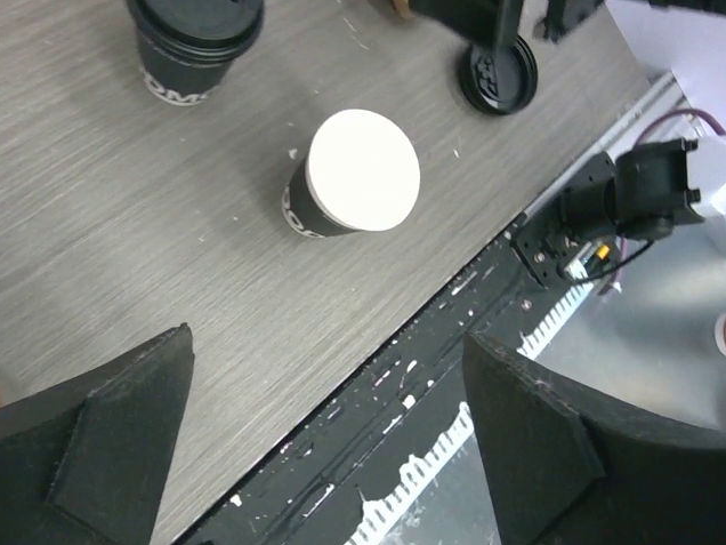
**Question:** How much farther away does pixel (709,345) sit than pixel (457,423)? A rough figure will do. Reply in plain English.
**Answer:** Along the optical axis, pixel (709,345) is offset behind pixel (457,423) by 20 centimeters.

**Question:** Pixel (160,294) is how far from the camera? A rough figure will do. Reply in plain English.
**Answer:** Along the camera's viewing axis, pixel (160,294) is 38 centimeters out.

**Question:** What's the range from the camera to pixel (370,322)? A rough figure will do. Reply in plain English.
**Answer:** In camera coordinates, pixel (370,322) has a depth of 47 centimeters.

**Question:** How far is pixel (457,423) from pixel (93,310)? A rough figure will do. Reply in plain English.
**Answer:** As the crow flies, pixel (457,423) to pixel (93,310) is 35 centimeters.

**Question:** Please tell me the depth of pixel (290,490) as seen from the camera. A rough figure will do. Reply in plain English.
**Answer:** Measured from the camera, pixel (290,490) is 41 centimeters away.

**Question:** distance from camera to pixel (694,331)? A rough figure will do. Reply in plain English.
**Answer:** The estimated depth of pixel (694,331) from the camera is 68 centimeters.

**Question:** What's the distance to pixel (93,310) from the camera position? A rough figure will do. Reply in plain English.
**Answer:** The camera sees pixel (93,310) at a depth of 36 centimeters.

